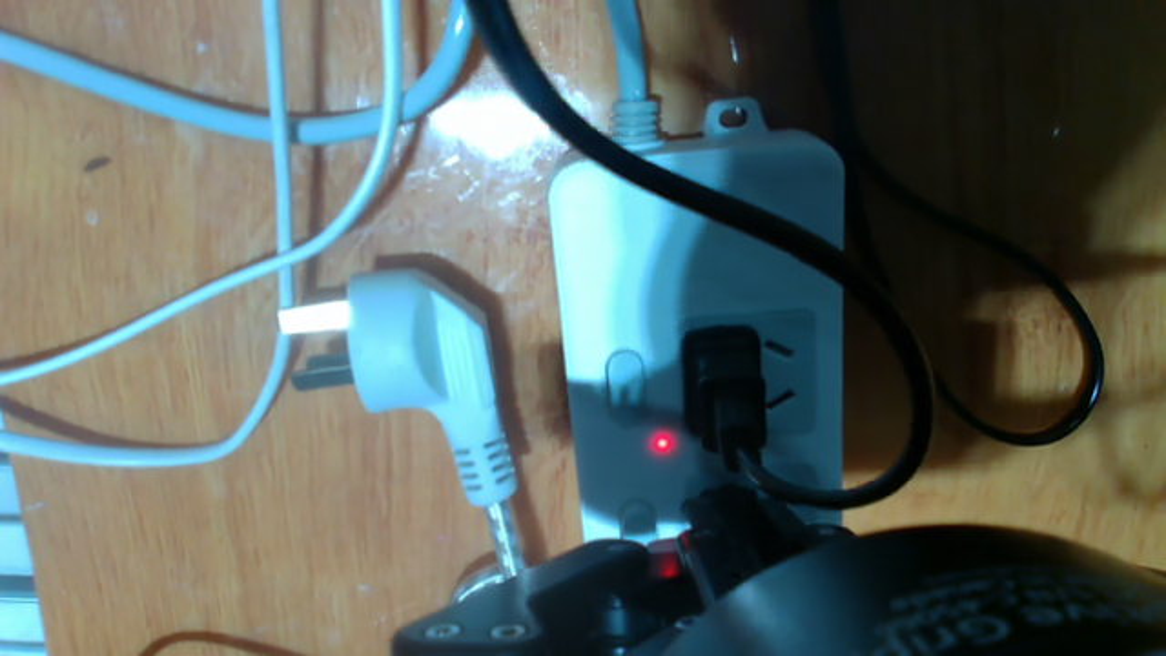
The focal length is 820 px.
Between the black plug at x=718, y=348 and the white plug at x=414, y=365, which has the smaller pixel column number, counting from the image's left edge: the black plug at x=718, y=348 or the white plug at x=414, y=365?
The white plug
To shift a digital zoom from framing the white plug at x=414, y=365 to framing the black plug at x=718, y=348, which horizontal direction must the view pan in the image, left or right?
Right
